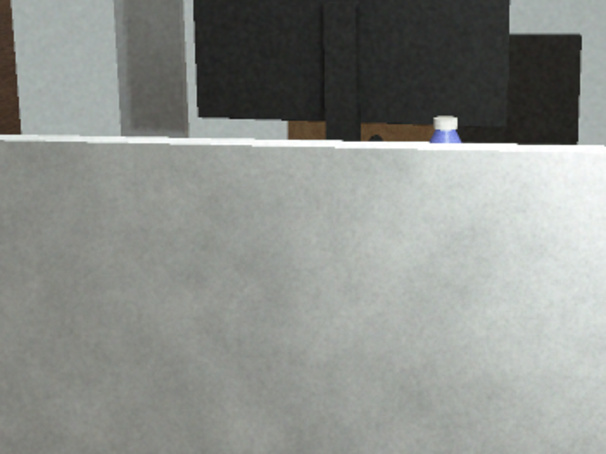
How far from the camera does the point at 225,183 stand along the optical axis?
0.577 metres

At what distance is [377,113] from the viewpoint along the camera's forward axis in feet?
5.672

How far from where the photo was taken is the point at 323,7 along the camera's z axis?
1687 millimetres

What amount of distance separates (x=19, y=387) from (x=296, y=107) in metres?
1.186

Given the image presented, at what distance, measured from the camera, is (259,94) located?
1.788 m

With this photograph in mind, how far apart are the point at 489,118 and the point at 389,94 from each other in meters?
0.172

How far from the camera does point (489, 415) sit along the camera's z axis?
0.576m

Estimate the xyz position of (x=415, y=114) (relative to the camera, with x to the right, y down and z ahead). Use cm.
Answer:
(18.7, -18.8, 170.9)

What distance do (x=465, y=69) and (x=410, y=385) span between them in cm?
115.4

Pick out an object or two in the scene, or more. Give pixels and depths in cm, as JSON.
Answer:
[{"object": "monitor", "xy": [353, 19], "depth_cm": 167.7}]

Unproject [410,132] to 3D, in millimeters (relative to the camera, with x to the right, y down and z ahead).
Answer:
(290, -258, 2775)

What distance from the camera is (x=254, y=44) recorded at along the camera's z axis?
69.65 inches

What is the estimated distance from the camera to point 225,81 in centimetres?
180.3

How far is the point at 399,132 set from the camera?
278.2cm
